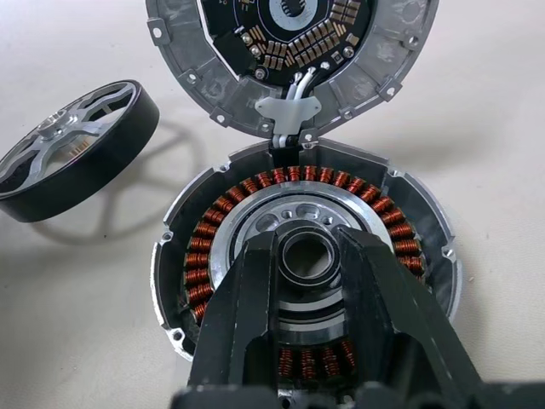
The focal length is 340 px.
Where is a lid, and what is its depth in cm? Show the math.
Pixel: (235, 53)
Endpoints: (170, 69), (410, 69)
Size in the image = 410 − 170 = 240 px
Real size ≈ 8.4 cm
Depth = focal length × real size ÷ size in the image = 340 × 8.4 ÷ 240 = 11.9 cm
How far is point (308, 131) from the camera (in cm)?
13.0
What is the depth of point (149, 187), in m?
0.17
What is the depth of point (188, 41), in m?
0.11
